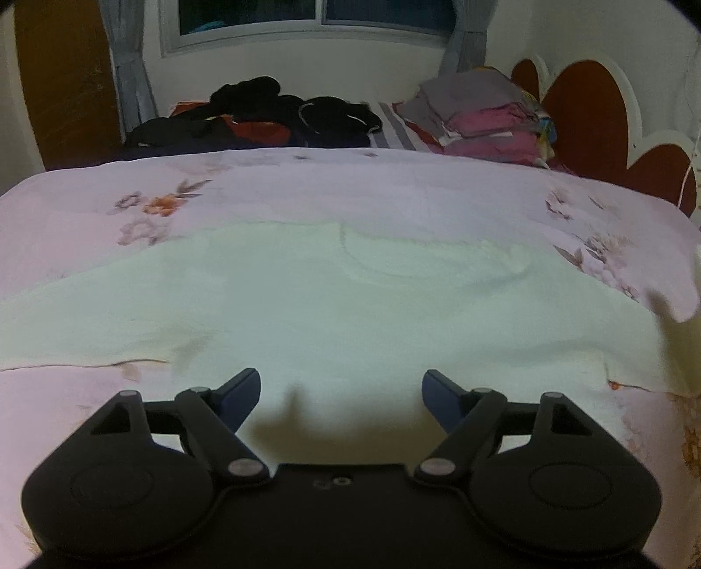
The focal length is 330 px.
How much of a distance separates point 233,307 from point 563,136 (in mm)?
1581

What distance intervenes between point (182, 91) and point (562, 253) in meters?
1.958

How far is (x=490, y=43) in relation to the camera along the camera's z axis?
129.0 cm

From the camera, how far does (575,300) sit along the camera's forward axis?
28.5 centimetres

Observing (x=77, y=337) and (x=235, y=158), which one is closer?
(x=77, y=337)

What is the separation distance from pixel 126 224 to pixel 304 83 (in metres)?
1.619

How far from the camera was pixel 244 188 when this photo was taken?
0.376 m

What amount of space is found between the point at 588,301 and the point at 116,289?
0.494 metres

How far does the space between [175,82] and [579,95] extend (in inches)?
81.38

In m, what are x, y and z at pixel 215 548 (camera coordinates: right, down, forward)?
(-0.020, 0.040, 0.037)

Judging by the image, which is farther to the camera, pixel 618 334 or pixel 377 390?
pixel 618 334

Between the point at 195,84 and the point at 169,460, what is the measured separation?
1999 mm

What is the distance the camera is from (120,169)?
0.423 m

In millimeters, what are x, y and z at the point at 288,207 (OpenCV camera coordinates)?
(-61, -100, 353)

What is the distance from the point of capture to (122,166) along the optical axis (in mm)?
432

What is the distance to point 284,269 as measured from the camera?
0.951 feet

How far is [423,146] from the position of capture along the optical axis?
1.161 m

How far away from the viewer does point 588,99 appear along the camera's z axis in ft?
2.946

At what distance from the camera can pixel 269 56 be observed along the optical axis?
1.382 m

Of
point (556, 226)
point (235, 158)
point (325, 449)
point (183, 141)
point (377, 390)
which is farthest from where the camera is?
point (183, 141)

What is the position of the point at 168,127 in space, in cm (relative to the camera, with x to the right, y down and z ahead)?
(-60.2, -58.4, 89.6)

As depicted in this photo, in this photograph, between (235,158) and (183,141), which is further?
(183,141)

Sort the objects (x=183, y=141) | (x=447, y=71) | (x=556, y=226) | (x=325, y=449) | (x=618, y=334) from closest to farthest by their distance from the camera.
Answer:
1. (x=325, y=449)
2. (x=618, y=334)
3. (x=556, y=226)
4. (x=183, y=141)
5. (x=447, y=71)
